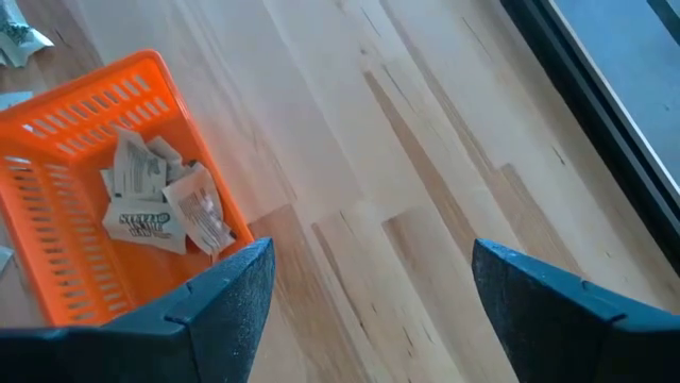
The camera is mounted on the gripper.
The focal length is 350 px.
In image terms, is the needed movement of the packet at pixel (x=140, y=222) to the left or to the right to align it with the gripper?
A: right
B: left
A
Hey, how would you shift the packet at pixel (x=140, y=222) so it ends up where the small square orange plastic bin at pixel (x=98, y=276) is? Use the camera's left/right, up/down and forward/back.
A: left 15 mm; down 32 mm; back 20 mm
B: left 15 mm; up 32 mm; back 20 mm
A
